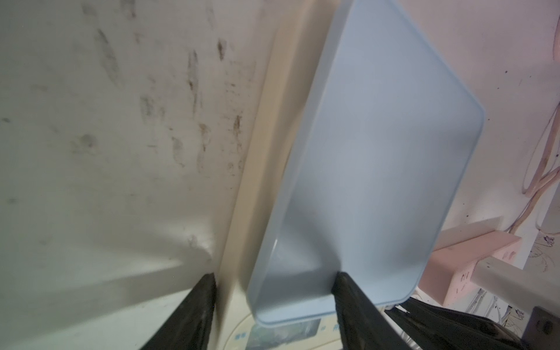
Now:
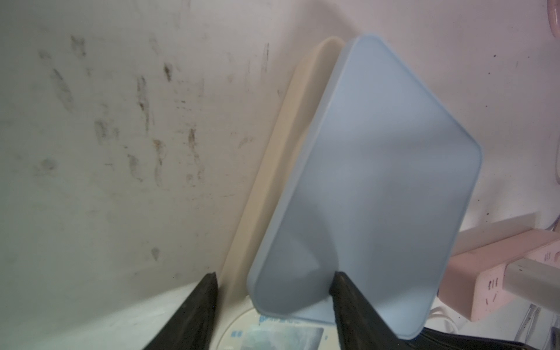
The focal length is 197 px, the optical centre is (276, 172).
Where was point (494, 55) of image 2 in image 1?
[504, 71]
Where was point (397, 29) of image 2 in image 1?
[435, 33]
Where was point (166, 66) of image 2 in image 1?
[220, 43]
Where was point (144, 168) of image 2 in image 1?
[187, 153]
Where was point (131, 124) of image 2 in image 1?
[178, 104]
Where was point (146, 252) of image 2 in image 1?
[181, 238]
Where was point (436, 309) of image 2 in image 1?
[413, 294]
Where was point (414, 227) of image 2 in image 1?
[425, 229]
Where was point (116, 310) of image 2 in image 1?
[147, 293]
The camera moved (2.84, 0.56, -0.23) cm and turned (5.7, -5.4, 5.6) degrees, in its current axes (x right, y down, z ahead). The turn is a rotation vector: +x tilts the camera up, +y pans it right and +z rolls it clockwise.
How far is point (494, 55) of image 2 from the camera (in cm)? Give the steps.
In image 1: (504, 71)
Lens distortion: small, but non-square pixels can throw off triangulation
Estimated depth: about 18.0 cm
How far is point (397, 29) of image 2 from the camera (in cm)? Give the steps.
In image 1: (435, 33)
Lens distortion: small, but non-square pixels can throw off triangulation
Estimated depth: about 12.9 cm
